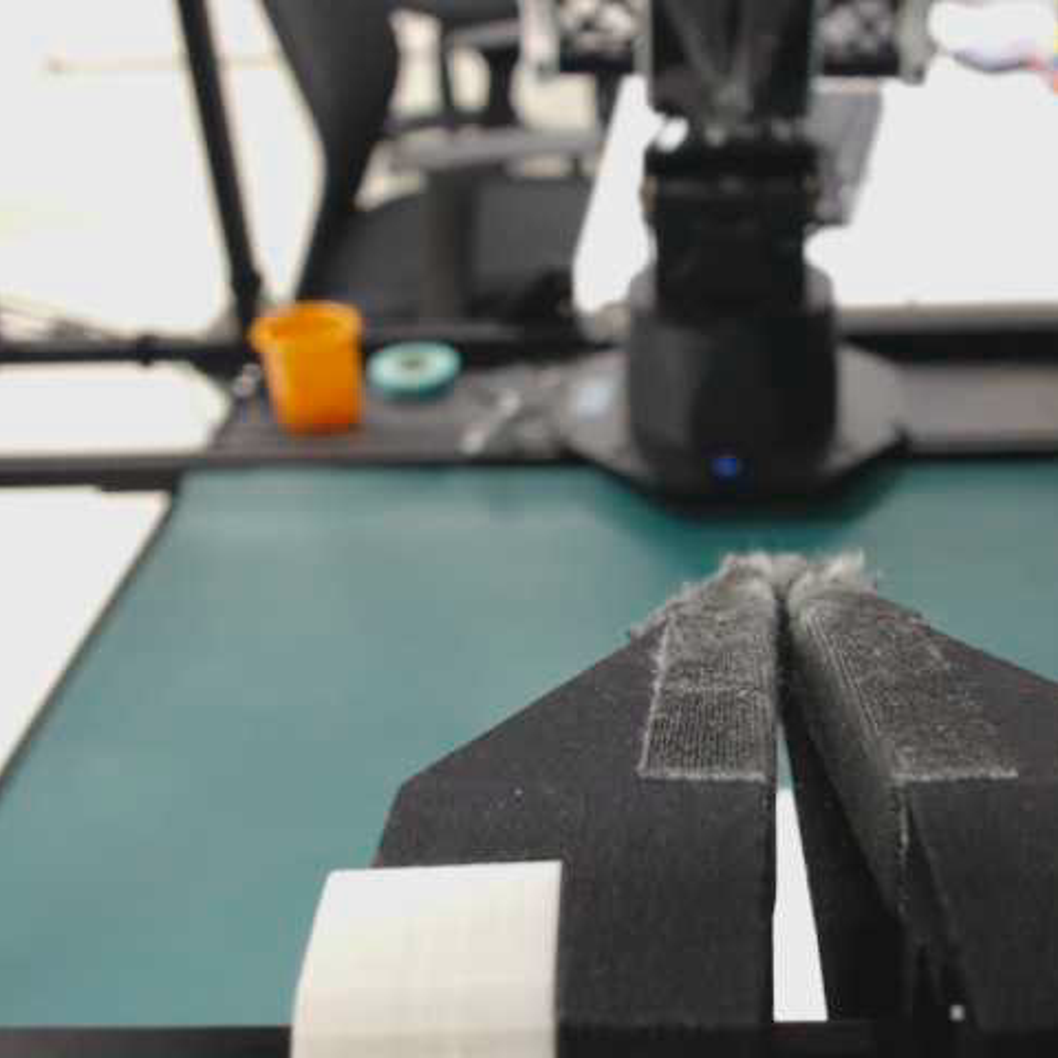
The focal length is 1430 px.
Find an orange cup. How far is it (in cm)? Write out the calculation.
Location: (307, 342)
Opposite edges: (265, 368), (360, 368)
Apparent span = 360 − 265 = 95 px
True span ≈ 5.1 cm
Depth = focal length × true span ÷ apparent span = 1430 × 5.1 ÷ 95 = 76.8 cm
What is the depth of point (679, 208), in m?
0.676
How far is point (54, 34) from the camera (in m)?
4.059
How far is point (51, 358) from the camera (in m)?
0.931
